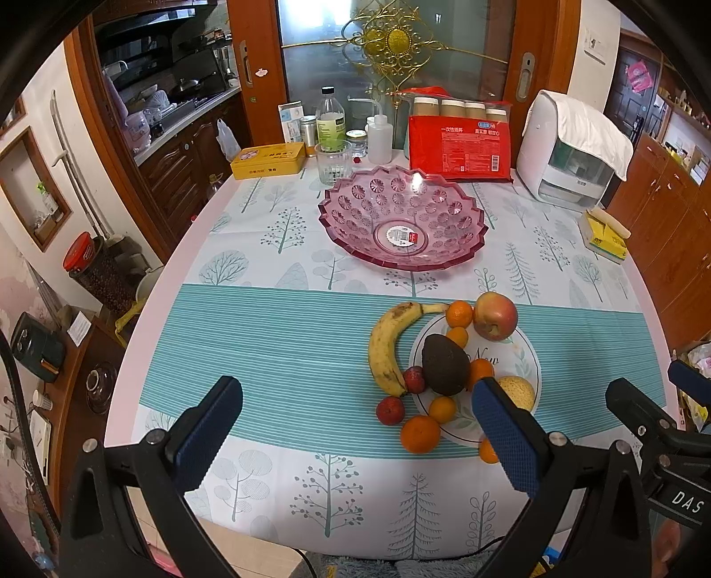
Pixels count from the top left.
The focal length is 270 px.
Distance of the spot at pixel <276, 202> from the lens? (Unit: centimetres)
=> It's about 55.0 centimetres away.
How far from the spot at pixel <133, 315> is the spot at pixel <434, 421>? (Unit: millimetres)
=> Looks like 1424 millimetres.
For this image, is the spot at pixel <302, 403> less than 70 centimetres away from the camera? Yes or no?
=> Yes
